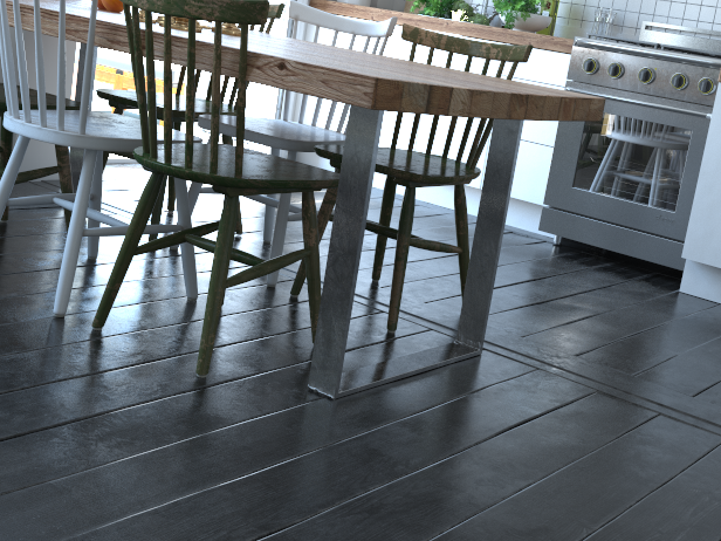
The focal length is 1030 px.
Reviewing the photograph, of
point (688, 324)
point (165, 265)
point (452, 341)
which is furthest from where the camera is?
point (688, 324)

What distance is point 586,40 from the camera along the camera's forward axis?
13.5 feet

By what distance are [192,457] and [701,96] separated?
8.97 ft

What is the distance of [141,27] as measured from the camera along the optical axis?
94.4 inches

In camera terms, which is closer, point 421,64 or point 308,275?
point 308,275

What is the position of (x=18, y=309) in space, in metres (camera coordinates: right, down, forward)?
(-0.83, 0.09, 2.57)

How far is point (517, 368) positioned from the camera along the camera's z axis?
2693mm

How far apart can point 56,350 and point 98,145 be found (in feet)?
1.69

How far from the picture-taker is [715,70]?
383cm

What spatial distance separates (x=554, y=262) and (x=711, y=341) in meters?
0.93

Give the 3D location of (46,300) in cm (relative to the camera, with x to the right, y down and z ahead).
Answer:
(-79, 7, 267)

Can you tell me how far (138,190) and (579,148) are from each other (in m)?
1.82

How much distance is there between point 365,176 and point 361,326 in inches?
29.9

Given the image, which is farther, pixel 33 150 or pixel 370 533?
pixel 33 150

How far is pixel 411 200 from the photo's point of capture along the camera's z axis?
2.81 meters

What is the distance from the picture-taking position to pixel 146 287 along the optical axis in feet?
9.53

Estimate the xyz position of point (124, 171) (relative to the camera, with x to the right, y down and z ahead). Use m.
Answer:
(-1.03, -0.43, 4.56)

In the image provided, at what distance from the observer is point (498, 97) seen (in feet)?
7.55

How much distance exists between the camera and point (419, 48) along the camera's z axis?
485cm

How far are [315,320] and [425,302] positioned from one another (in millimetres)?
676

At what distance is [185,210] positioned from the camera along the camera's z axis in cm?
277

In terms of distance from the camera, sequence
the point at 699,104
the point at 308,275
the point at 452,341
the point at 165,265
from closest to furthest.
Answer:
the point at 308,275 → the point at 452,341 → the point at 165,265 → the point at 699,104

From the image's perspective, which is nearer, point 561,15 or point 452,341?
point 452,341
